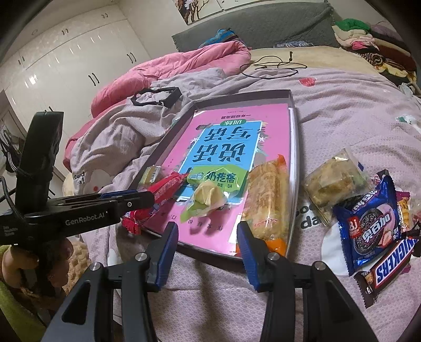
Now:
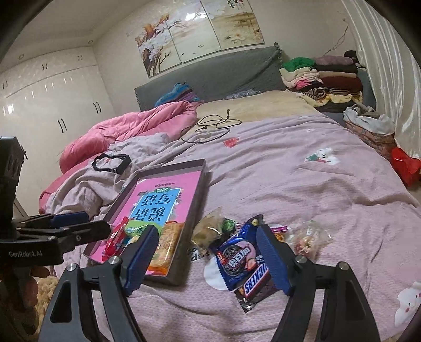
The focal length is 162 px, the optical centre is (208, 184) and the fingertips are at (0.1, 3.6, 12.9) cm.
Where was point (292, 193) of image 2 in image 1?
[402, 152]
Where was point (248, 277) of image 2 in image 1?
[382, 257]
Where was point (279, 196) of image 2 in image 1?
[393, 151]
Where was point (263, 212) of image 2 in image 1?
[384, 168]
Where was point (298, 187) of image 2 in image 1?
[406, 147]
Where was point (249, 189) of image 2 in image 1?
[354, 134]
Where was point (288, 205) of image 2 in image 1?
[402, 165]
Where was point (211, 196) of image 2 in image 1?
[309, 134]
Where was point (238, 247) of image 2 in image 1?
[378, 213]
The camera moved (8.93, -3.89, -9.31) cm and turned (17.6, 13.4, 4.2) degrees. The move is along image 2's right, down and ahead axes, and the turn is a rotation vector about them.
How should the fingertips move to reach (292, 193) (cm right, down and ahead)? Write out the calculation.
Match in image 1: (402, 152)
Lens distortion: too large to triangulate
Estimated depth ≈ 24.6 cm
Right of the camera ≈ 14.0 cm
Down from the camera ≈ 1.5 cm
Offset = (right, down, depth) - fingertips = (14.0, 1.5, 24.6) - (0.1, 3.6, 12.9) = (13.9, -2.1, 11.7) cm
Would the fingertips close on that exact spot? no
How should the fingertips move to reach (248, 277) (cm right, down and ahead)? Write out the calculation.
Match in image 1: (382, 257)
Lens distortion: too large to triangulate
Estimated depth ≈ 17.1 cm
Right of the camera ≈ 4.9 cm
Down from the camera ≈ 11.5 cm
Offset = (right, down, depth) - fingertips = (4.9, 11.5, 17.1) - (0.1, 3.6, 12.9) = (4.8, 7.9, 4.2) cm
Would the fingertips close on that exact spot? no
